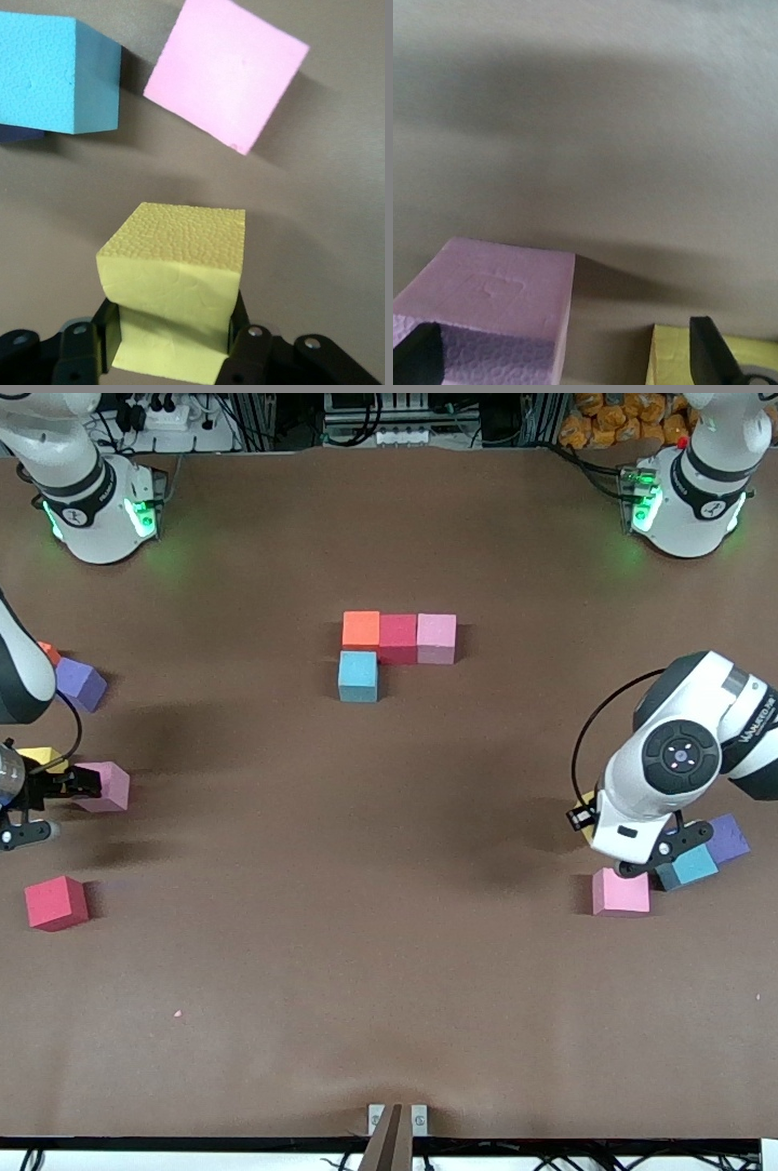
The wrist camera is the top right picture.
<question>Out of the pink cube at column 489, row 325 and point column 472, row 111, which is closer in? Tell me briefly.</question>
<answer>The closer one is the pink cube at column 489, row 325.</answer>
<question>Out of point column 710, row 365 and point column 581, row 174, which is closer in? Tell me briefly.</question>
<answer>The closer one is point column 710, row 365.</answer>
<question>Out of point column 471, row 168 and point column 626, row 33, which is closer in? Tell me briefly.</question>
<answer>The closer one is point column 626, row 33.</answer>
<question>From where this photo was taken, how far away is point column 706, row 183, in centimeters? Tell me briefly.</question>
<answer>It's about 17 centimeters away.</answer>
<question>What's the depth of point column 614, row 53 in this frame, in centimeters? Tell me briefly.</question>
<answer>It's about 16 centimeters away.</answer>
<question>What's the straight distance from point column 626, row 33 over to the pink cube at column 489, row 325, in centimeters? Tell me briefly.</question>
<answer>About 12 centimeters.</answer>
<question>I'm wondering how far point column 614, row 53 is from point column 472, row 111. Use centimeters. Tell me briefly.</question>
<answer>Around 6 centimeters, point to point.</answer>
